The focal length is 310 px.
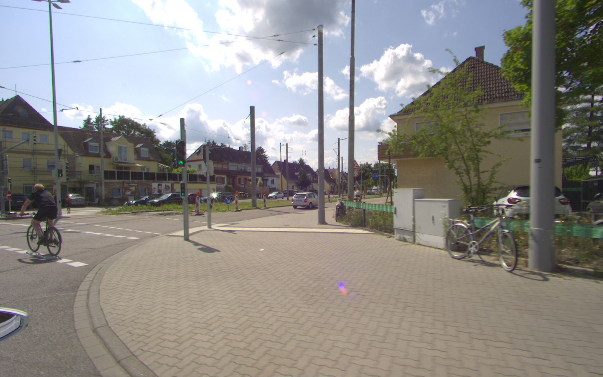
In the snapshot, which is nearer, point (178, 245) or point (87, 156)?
point (178, 245)

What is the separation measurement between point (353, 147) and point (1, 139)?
39411 mm

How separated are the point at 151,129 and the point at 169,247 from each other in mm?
63502

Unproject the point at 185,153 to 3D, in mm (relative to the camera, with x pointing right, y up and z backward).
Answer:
(-3720, 1254, -9881)

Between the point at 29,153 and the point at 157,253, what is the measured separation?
39984 millimetres

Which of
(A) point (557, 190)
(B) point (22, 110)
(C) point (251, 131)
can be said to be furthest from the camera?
(B) point (22, 110)

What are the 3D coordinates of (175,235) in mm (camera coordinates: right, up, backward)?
(-4621, -1440, -11285)

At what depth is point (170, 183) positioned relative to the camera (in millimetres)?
45274

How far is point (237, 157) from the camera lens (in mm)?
70166

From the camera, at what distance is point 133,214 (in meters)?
22.3

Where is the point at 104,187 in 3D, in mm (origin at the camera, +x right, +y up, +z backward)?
(-23794, 771, -37105)

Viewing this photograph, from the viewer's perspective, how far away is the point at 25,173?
35.5 m

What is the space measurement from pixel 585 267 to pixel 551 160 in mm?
1771

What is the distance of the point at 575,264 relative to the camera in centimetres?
522

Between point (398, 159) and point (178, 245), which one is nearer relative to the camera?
point (178, 245)

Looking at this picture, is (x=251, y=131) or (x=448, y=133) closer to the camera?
(x=448, y=133)

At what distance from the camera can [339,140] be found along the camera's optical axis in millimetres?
44180

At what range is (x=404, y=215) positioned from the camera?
837 centimetres

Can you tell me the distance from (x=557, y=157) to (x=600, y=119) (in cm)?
4344

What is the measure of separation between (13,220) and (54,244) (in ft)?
48.3

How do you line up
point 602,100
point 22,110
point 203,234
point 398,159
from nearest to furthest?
point 602,100
point 203,234
point 398,159
point 22,110

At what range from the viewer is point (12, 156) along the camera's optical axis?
3447 centimetres

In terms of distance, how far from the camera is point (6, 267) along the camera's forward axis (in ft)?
20.9
